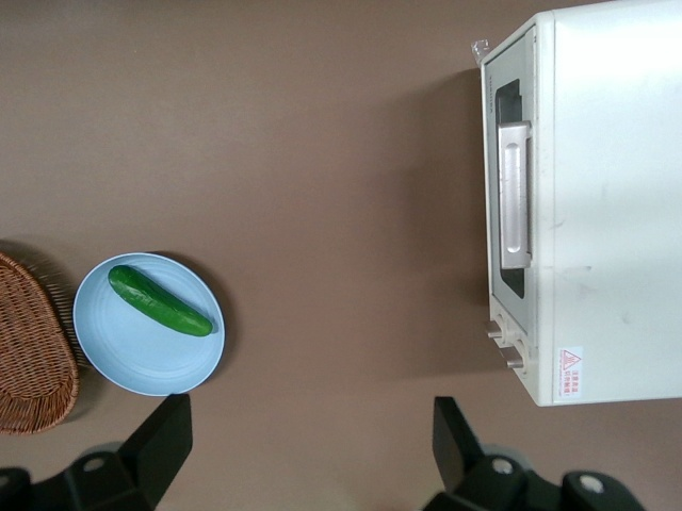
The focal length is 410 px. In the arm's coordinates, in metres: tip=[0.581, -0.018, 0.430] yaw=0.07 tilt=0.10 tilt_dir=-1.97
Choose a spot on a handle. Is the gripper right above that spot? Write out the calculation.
Handle: at (513, 135)
Going straight down, the gripper lands at: (354, 226)
Error right in the image: about 0.147 m
Error up in the image: about 0.107 m
Image right, in the arm's axes = (cos(yaw), sin(yaw)) = (cos(0.07), sin(0.07)) = (0.998, 0.070)
Image up, in the arm's axes = (-sin(yaw), cos(yaw)) = (-0.070, 0.998)
Move = error right * image right + error up * image up = 0.147 * (0.998, 0.070) + 0.107 * (-0.070, 0.998) = (0.139, 0.117) m
New position = tip + move = (0.581, -0.018) + (0.139, 0.117) = (0.720, 0.099) m
Length of the move = sqrt(0.139^2 + 0.117^2) = 0.182 m
Lined up (within 0.02 m)? 0.182 >= 0.02, so no
